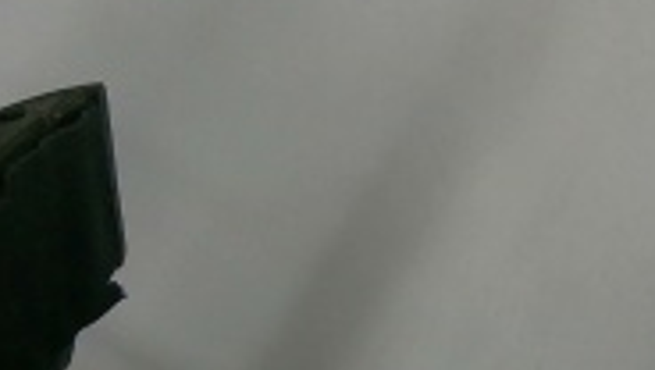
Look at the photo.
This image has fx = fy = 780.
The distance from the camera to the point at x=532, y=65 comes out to 24.3 centimetres.
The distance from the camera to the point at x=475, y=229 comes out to 23.8 centimetres.
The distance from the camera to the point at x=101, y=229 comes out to 8.8 centimetres.
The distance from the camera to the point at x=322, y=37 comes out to 24.7 centimetres.
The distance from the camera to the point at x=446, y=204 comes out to 23.9 centimetres.
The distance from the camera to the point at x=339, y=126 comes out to 24.4 centimetres.
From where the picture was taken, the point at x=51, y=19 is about 25.3 centimetres away.
